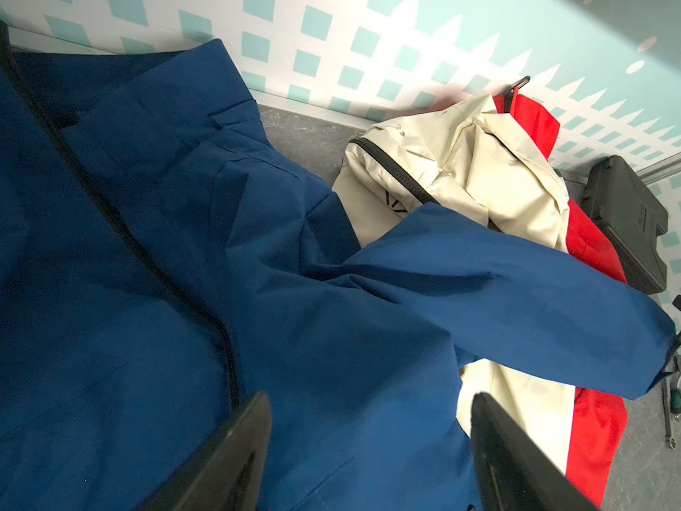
pixel x=621, y=472 depth (from camera) ... 40.7 cm.
depth separation pixel x=168, y=191 to pixel x=525, y=180 ... 5.0 cm.
Distance (pixel x=525, y=180, pixel x=621, y=472) ... 46.6 cm.
camera range to pixel x=266, y=109 ... 37.4 cm.
Distance (pixel x=406, y=58, pixel x=162, y=119) ... 28.8 cm.
pixel x=406, y=58 distance from viewpoint ... 35.7 cm.
distant one of pixel x=162, y=119, pixel x=500, y=468 ... Pixel x=162, y=119.
3D distance between pixel x=500, y=468 and pixel x=168, y=191 ... 28.0 cm.
